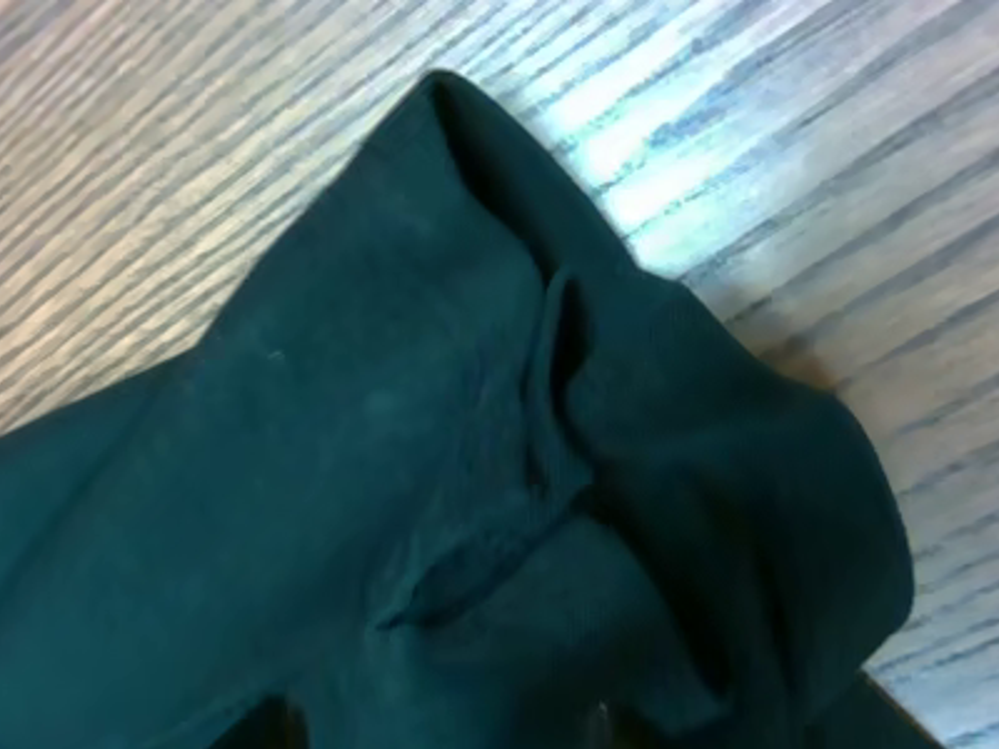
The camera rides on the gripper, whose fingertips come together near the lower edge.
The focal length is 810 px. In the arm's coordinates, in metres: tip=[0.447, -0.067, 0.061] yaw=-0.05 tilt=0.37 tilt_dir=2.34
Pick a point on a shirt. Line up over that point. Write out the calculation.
Shirt: pixel (400, 473)
Where the gripper would land: (532, 577)
Error right in the picture ≈ -0.027 m
Error up in the picture ≈ 0.018 m
Picture right, in the arm's axes = (cos(yaw), sin(yaw)) = (cos(-0.05), sin(-0.05)) = (0.999, -0.050)
Picture up, in the arm's axes = (-sin(yaw), cos(yaw)) = (0.050, 0.999)
Move = error right × picture right + error up × picture up = -0.027 × (0.999, -0.050) + 0.018 × (0.050, 0.999) = (-0.026, 0.019) m
New position = tip + move = (0.447, -0.067) + (-0.026, 0.019) = (0.421, -0.048) m
Distance to move = √((-0.026)² + 0.019²) = 0.032 m
Lined up to begin with (within 0.02 m)? 0.032 ≥ 0.02, so no
